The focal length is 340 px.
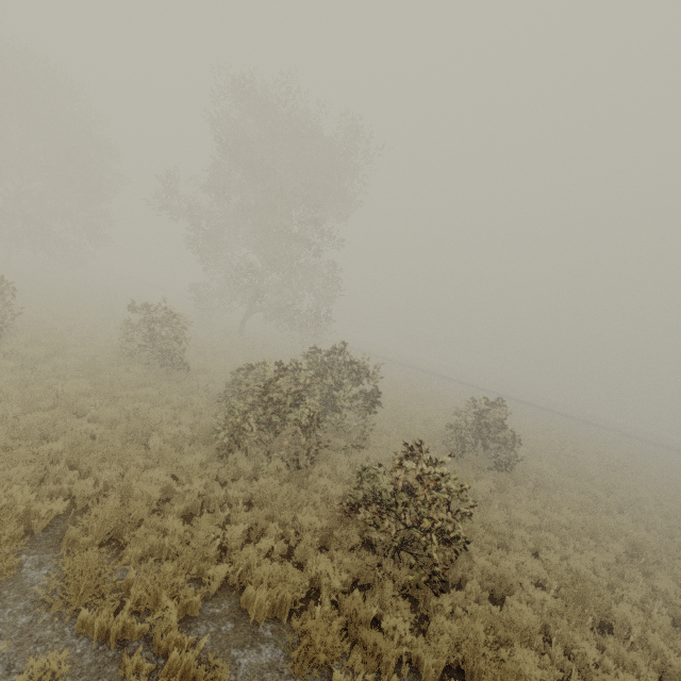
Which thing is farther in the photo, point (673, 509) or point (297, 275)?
point (297, 275)

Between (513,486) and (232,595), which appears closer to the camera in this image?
(232,595)

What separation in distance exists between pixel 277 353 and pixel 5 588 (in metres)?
20.7

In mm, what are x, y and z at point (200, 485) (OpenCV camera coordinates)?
(-3068, 3184, 7465)

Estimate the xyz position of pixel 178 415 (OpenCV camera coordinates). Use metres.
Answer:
(-4.94, 2.29, 10.38)

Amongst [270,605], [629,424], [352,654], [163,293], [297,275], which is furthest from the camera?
[629,424]

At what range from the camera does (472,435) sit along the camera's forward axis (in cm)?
1438

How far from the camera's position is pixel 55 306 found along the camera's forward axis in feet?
61.7

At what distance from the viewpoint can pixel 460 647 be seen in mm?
5352

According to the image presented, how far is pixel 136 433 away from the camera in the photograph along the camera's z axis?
360 inches

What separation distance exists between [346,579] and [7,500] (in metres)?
5.60

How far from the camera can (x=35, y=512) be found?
5.36 m

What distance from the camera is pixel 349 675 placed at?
15.0ft

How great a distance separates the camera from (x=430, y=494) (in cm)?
644

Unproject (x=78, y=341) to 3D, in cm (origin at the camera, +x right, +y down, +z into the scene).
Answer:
(-1192, 2, 1548)

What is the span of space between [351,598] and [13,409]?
842cm

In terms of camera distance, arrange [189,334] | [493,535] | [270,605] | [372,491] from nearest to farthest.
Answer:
[270,605] → [372,491] → [493,535] → [189,334]

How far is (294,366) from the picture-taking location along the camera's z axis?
945cm

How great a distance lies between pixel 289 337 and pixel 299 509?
29515 millimetres

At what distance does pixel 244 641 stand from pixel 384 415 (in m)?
13.2

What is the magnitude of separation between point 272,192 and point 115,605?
22.6 metres

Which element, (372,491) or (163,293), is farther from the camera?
(163,293)
